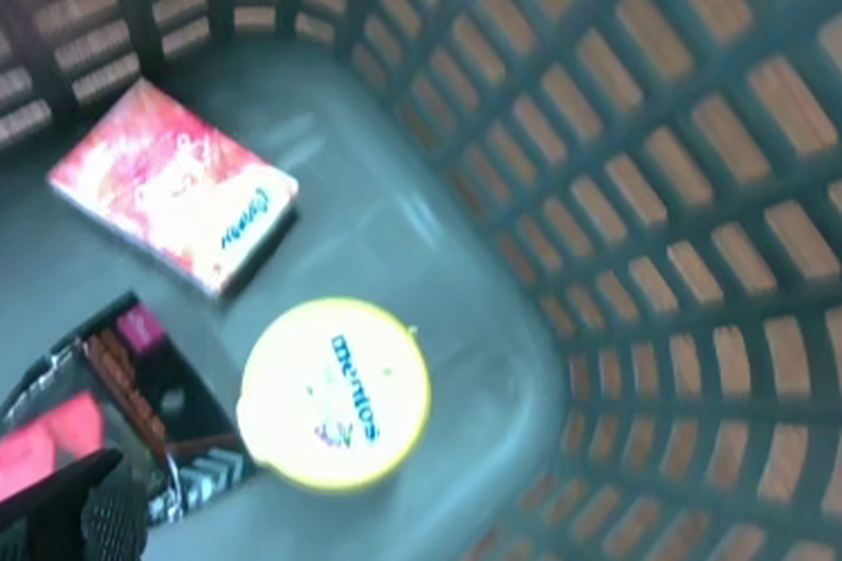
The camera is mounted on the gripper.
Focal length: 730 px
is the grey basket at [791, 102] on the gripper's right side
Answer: Yes
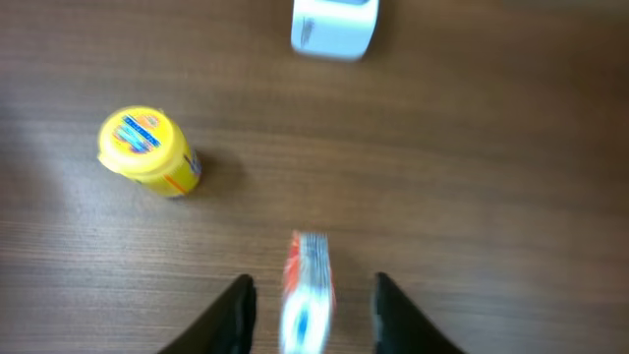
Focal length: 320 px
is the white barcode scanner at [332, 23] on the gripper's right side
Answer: Yes
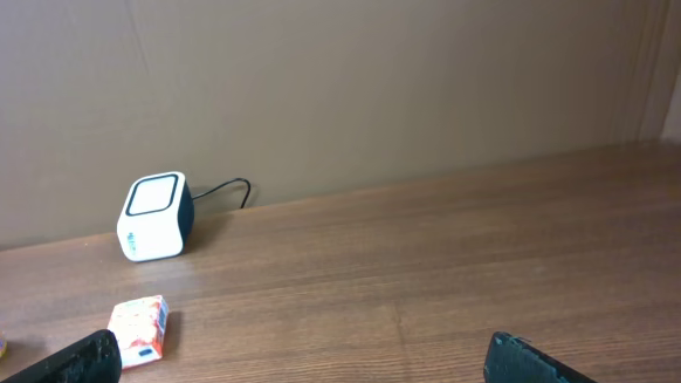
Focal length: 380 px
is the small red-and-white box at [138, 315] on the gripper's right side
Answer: No
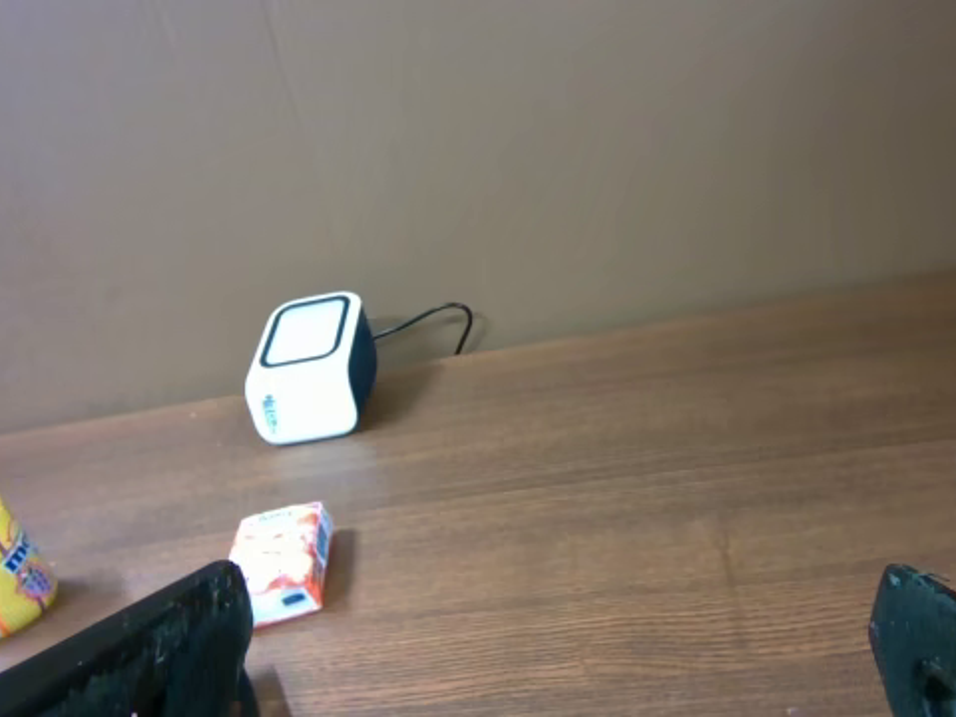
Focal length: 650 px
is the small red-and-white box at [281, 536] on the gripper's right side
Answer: No
